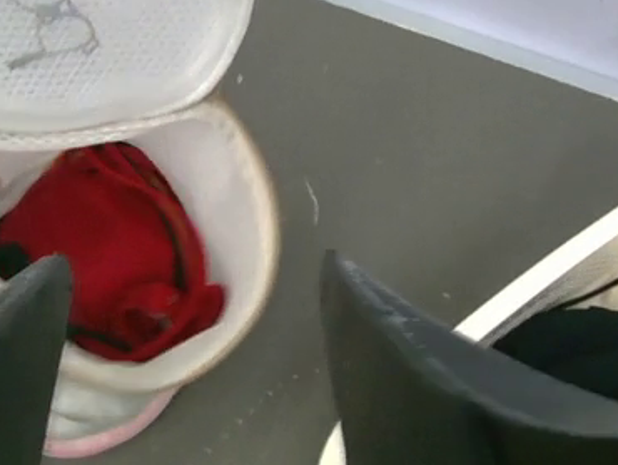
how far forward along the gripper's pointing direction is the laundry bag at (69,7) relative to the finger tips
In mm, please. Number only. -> 126
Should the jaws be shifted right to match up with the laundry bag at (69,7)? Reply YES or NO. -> NO
